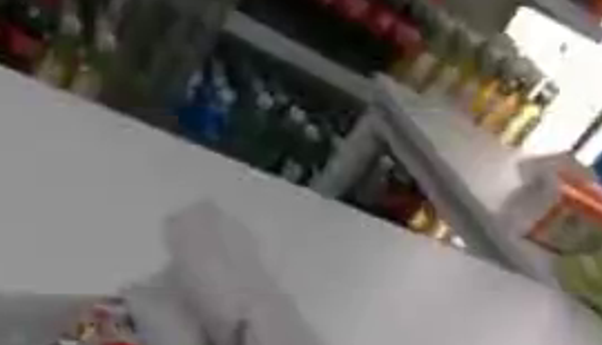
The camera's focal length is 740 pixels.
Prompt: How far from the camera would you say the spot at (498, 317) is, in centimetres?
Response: 72 centimetres.

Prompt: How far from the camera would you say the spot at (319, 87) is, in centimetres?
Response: 174 centimetres.

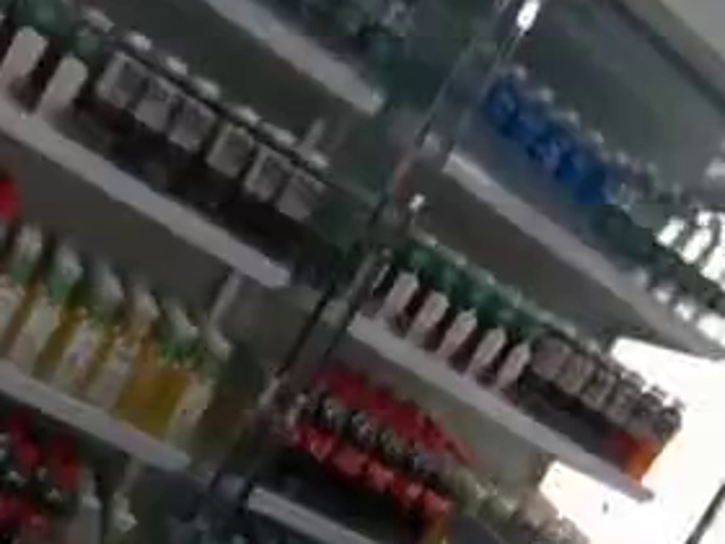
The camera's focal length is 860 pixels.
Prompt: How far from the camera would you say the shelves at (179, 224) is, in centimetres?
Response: 136 centimetres.

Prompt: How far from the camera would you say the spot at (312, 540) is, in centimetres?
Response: 176 centimetres.

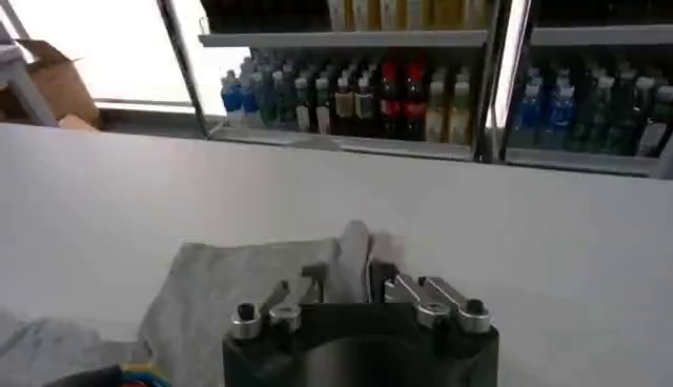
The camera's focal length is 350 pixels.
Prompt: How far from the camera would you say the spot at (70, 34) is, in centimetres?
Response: 217 centimetres.

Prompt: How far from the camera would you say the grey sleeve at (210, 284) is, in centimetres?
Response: 23 centimetres.

